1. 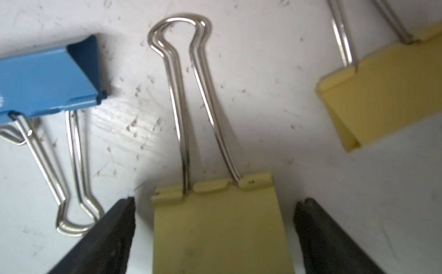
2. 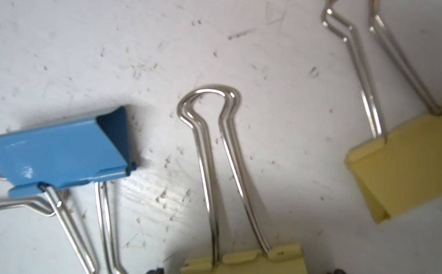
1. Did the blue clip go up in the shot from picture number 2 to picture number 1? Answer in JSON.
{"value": "yes"}
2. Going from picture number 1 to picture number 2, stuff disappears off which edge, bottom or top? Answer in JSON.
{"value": "bottom"}
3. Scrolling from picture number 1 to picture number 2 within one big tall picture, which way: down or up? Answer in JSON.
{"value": "up"}
